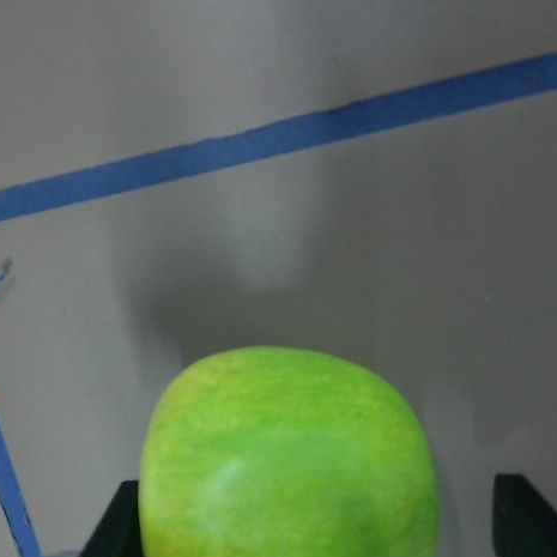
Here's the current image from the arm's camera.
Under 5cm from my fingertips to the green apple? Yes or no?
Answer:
Yes
